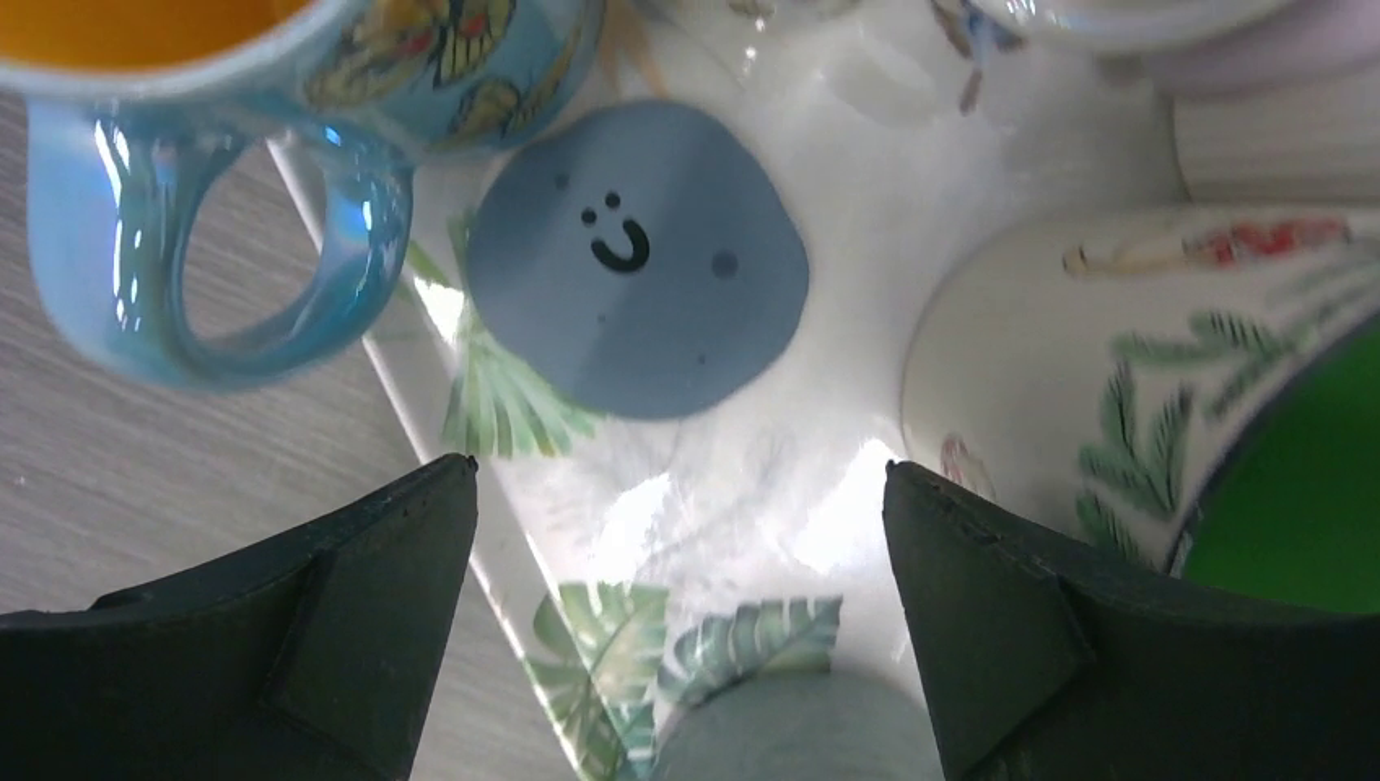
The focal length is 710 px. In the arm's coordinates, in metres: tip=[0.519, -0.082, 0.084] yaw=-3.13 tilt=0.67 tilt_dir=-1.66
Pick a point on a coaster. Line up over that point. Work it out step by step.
Coaster: pixel (640, 267)
Going straight down, the gripper lands at: (665, 419)
Offset right in the image ≈ -0.007 m
Offset up in the image ≈ 0.043 m
Image right, in the arm's axes = (cos(yaw), sin(yaw)) = (cos(-3.13), sin(-3.13)) = (-1.000, -0.012)
Image up, in the arm's axes = (-sin(yaw), cos(yaw)) = (0.012, -1.000)
Move = offset right × image right + offset up × image up = -0.007 × (-1.000, -0.012) + 0.043 × (0.012, -1.000) = (0.008, -0.043) m
Goal = tip + move = (0.519, -0.082) + (0.008, -0.043) = (0.527, -0.125) m
Distance to move = √(0.008² + (-0.043)²) = 0.044 m
Already lined up (within 0.02 m)? 0.044 ≥ 0.02, so no
